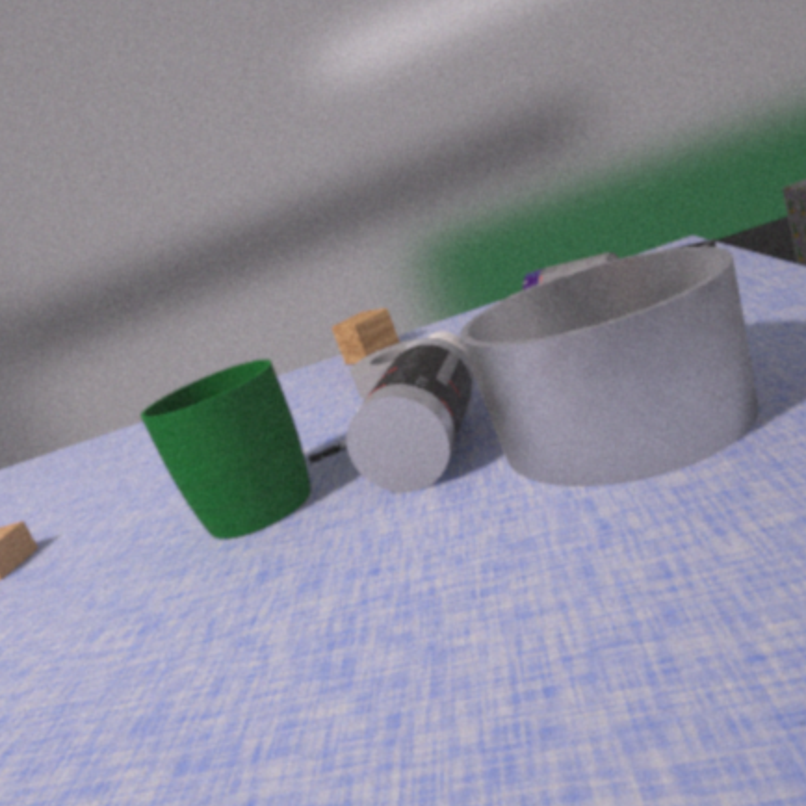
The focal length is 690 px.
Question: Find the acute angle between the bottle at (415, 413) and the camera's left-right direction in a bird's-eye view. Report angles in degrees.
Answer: About 77°.

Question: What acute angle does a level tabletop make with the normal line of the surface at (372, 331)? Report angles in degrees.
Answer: About 0°.

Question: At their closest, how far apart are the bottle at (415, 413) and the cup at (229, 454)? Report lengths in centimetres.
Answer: About 3.3 centimeters.

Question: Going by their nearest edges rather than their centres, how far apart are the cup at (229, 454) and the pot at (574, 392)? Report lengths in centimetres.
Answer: About 9.2 centimeters.

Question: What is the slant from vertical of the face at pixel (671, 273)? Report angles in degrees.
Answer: About 2°.

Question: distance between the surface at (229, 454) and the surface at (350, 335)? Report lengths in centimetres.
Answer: About 27.5 centimeters.

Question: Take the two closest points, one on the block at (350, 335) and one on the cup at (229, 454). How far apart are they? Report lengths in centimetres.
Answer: About 20.3 centimeters.

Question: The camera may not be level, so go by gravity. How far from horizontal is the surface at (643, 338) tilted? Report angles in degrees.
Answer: About 88°.

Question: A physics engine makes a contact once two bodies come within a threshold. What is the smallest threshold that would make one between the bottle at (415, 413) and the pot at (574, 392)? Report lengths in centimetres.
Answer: About 1.6 centimeters.

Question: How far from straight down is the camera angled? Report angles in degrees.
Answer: About 73°.

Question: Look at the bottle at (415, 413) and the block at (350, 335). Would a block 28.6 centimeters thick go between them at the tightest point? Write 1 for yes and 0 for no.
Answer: 0

